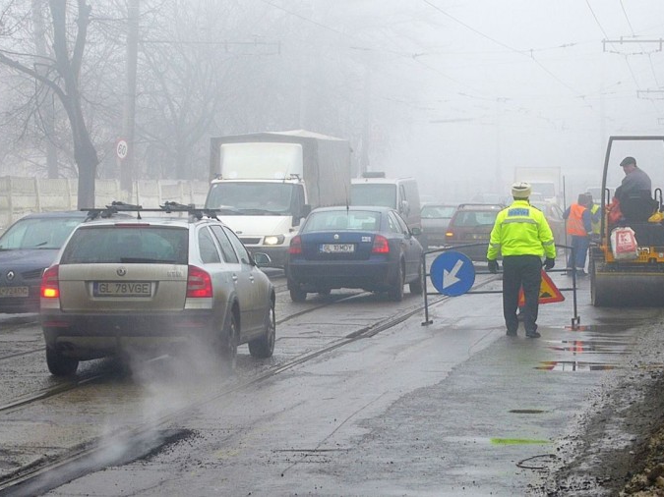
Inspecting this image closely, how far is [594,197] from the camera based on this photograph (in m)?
53.3

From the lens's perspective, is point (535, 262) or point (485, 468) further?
point (535, 262)

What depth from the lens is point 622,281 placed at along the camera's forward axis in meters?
19.0

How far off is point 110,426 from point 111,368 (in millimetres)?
3625

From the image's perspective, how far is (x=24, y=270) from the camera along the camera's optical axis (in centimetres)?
1784

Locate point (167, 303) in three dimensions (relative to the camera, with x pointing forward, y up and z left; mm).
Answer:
(11565, -459, 1382)

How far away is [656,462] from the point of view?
6.98 m

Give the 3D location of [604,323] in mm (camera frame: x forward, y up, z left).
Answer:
(16978, -930, -3366)

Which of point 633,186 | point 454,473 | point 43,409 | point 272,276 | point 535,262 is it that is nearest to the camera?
point 454,473

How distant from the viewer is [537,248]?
15.4 metres

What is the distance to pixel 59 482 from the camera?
7.33 meters

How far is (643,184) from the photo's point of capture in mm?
18774

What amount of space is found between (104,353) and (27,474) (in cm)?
402

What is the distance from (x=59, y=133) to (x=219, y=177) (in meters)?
16.6

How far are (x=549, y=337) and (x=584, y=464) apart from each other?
774 cm

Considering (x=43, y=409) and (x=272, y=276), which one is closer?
(x=43, y=409)

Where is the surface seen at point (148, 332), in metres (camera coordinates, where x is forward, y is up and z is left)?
(11.49, -0.70, 1.54)

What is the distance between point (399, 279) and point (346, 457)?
13179 millimetres

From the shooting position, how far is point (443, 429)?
898cm

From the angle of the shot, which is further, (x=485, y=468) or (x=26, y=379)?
(x=26, y=379)

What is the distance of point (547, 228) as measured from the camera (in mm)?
15511

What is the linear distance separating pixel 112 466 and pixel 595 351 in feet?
23.6

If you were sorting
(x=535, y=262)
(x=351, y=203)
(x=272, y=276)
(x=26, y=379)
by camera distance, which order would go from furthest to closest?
(x=351, y=203)
(x=272, y=276)
(x=535, y=262)
(x=26, y=379)
